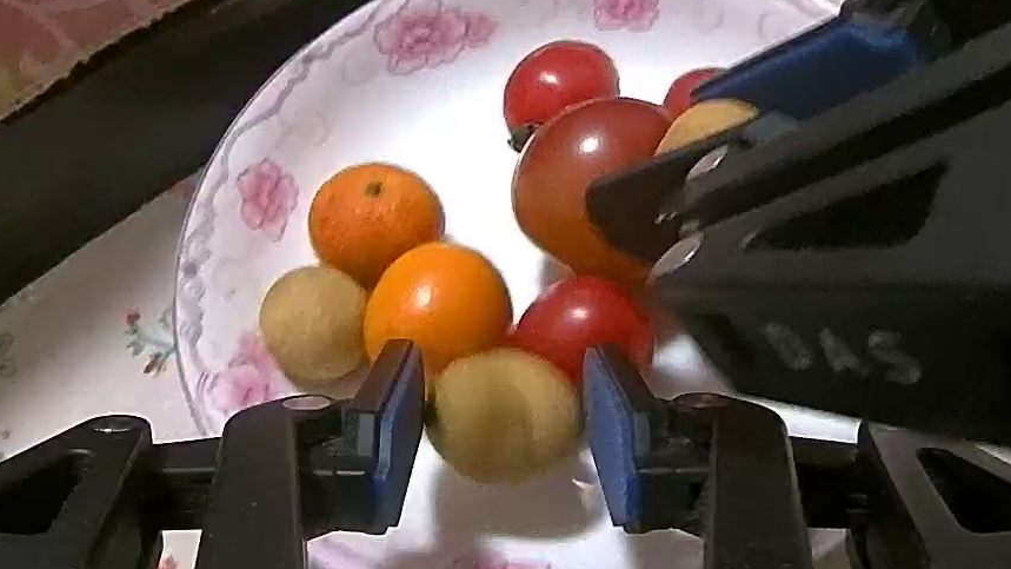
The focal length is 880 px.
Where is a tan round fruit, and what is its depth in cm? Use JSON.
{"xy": [507, 414], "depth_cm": 14.7}
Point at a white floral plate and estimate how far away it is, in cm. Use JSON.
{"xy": [403, 84], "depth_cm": 23.3}
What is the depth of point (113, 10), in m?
0.202
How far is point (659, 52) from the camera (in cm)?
22.9
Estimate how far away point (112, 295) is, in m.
0.220
